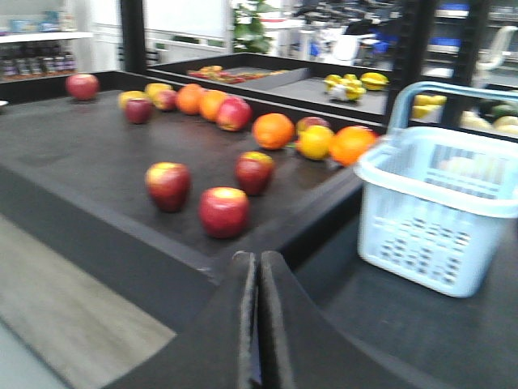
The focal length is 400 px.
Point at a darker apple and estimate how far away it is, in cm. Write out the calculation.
Location: (254, 165)
Edge pixels: (254, 151), (254, 194)
Apparent size = 194 - 151 = 43 px
Actual size ≈ 8.1 cm
Distance from the camera = focal length · actual size / apparent size = 400 · 8.1 / 43 = 75.3 cm
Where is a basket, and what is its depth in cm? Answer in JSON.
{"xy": [439, 204], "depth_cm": 48.3}
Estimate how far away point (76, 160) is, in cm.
90.1
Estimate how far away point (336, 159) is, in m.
0.916
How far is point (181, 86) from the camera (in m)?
1.382
